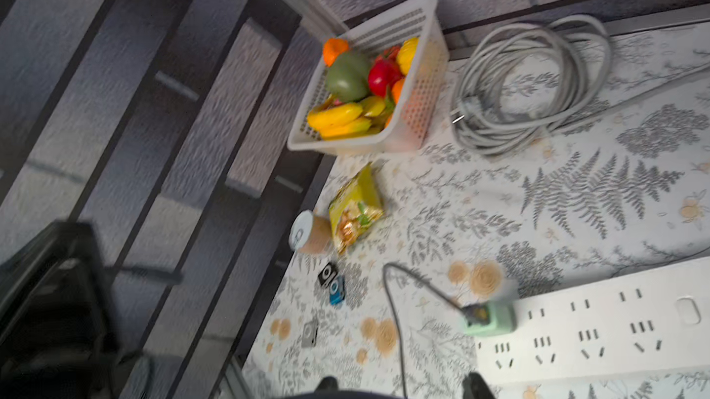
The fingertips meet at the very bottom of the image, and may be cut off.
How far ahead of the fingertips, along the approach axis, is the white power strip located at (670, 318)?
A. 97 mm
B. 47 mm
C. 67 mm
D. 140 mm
D. 140 mm
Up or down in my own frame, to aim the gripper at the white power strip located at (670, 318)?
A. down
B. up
A. down
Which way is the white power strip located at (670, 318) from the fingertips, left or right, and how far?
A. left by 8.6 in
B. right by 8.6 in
B. right by 8.6 in
